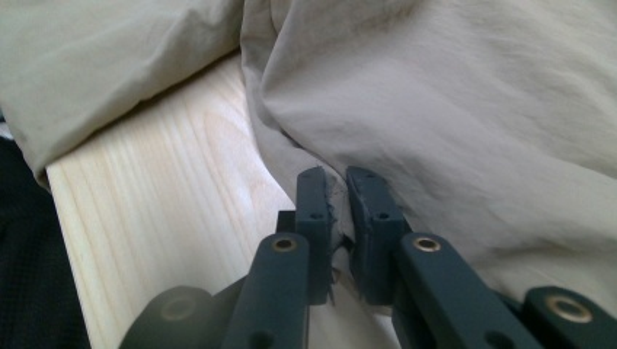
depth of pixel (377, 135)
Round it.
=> 12 cm
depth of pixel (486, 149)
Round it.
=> 11 cm
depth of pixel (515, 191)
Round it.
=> 10 cm
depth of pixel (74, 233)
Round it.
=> 13 cm
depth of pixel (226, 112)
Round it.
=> 15 cm
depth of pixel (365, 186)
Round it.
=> 9 cm
